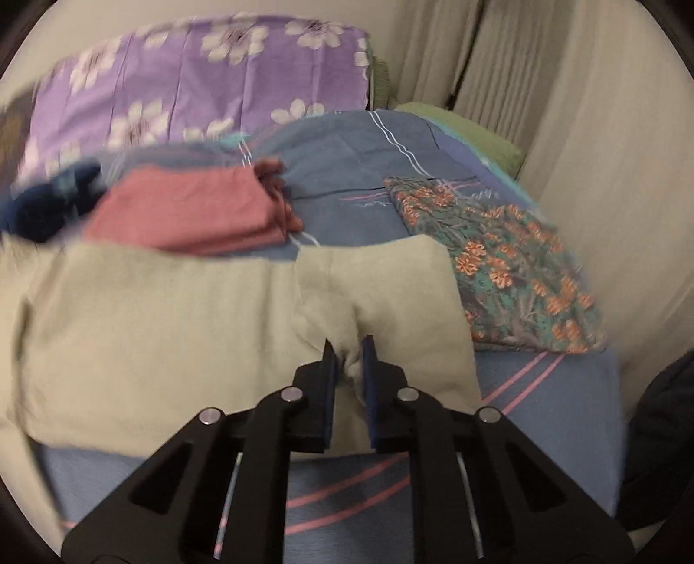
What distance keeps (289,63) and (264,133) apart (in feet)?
1.491

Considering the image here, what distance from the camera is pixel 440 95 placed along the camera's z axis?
2.893ft

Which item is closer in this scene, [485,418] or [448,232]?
[485,418]

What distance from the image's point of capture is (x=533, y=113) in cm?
56.9

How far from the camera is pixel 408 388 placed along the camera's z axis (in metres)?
0.078

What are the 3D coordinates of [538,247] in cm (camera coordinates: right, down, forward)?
(19.3, -2.8, 21.9)

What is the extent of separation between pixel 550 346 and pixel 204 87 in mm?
1032

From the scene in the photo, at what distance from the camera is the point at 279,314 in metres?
0.137

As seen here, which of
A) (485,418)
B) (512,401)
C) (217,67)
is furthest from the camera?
(217,67)

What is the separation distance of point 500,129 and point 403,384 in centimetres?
92.8

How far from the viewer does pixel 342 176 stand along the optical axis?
1.319 ft

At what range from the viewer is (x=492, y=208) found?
0.285 metres

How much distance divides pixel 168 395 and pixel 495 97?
1046 mm

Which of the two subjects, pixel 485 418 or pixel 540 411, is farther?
pixel 540 411

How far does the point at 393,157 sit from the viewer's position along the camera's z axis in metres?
0.469

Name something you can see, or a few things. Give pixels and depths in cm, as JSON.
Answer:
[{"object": "floral cloth", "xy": [498, 260], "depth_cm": 18.8}, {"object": "sleeve", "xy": [390, 303], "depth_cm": 13.7}, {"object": "pink folded garment", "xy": [195, 213], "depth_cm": 18.0}]

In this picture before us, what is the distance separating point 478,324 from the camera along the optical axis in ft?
0.474

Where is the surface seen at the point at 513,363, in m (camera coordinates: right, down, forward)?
(0.106, 0.057, 0.139)
